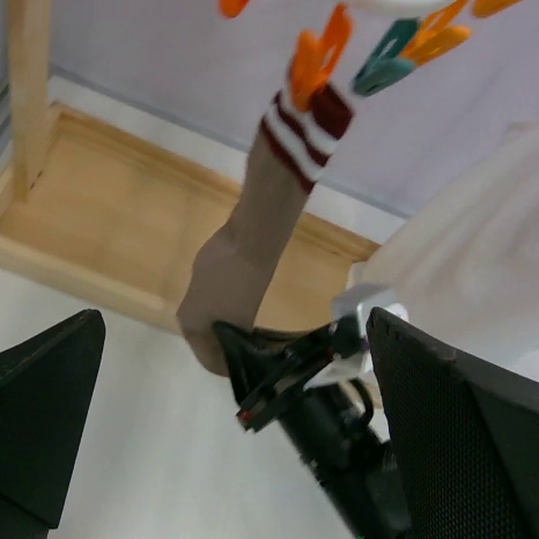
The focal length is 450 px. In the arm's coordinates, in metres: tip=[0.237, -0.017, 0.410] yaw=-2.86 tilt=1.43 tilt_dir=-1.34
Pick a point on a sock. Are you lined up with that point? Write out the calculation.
Sock: at (295, 142)
Where the gripper would land, going straight down: (98, 467)
Offset right in the image ~ 0.060 m
Offset up in the image ~ 0.148 m
Image right, in the arm's axes = (cos(yaw), sin(yaw)) = (cos(-2.86), sin(-2.86)) = (-0.961, -0.278)
Image up, in the arm's axes = (-sin(yaw), cos(yaw)) = (0.278, -0.961)
Move = offset right * image right + offset up * image up = 0.060 * (-0.961, -0.278) + 0.148 * (0.278, -0.961) = (-0.017, -0.159) m
New position = tip + move = (0.237, -0.017) + (-0.017, -0.159) = (0.220, -0.176) m
Length of the move = sqrt((-0.017)**2 + (-0.159)**2) = 0.160 m
Lined up (within 0.02 m)? 0.160 >= 0.02, so no
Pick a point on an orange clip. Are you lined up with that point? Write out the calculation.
Orange clip: at (318, 53)
Where the gripper would land, going straight down: (98, 467)
Offset right in the image ~ 0.049 m
Offset up in the image ~ 0.162 m
Image right, in the arm's axes = (cos(yaw), sin(yaw)) = (cos(-2.86), sin(-2.86)) = (-0.961, -0.278)
Image up, in the arm's axes = (-sin(yaw), cos(yaw)) = (0.278, -0.961)
Move = offset right * image right + offset up * image up = 0.049 * (-0.961, -0.278) + 0.162 * (0.278, -0.961) = (-0.002, -0.169) m
New position = tip + move = (0.237, -0.017) + (-0.002, -0.169) = (0.235, -0.186) m
Length of the move = sqrt((-0.002)**2 + (-0.169)**2) = 0.169 m
Lined up (within 0.02 m)? 0.169 >= 0.02, so no
